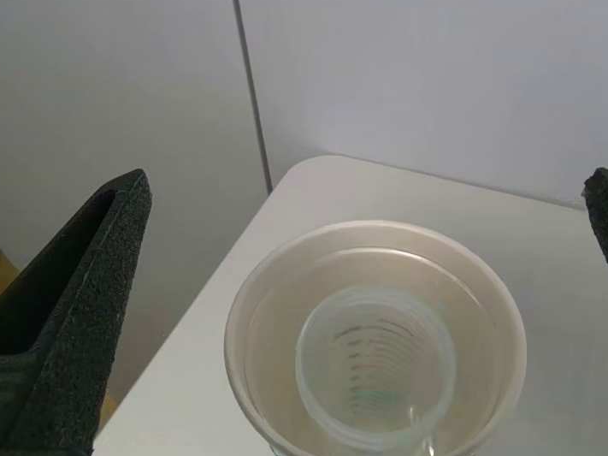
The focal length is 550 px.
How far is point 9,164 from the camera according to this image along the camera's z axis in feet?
1.966

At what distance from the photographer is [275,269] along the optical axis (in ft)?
0.599

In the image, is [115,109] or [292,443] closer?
[292,443]

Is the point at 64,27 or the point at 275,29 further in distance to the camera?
the point at 64,27

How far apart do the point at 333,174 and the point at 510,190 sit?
10.5 centimetres

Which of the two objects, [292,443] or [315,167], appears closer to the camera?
[292,443]

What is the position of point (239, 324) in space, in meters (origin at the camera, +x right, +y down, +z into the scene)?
(-0.019, 0.029, 0.168)

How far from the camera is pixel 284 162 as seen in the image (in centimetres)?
38.1

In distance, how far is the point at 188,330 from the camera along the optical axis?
0.278m

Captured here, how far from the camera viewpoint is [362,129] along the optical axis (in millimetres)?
325

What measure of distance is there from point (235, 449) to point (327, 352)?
0.321ft

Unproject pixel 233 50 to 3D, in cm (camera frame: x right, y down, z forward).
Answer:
(-4.3, -10.8, 33.3)

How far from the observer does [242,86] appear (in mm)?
353

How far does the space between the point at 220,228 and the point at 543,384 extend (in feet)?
1.032

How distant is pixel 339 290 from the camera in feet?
0.589

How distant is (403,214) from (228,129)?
14.8 centimetres

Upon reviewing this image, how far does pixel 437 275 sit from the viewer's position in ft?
0.572

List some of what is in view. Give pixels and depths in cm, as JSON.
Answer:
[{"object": "cup", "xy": [375, 356], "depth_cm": 16.0}]
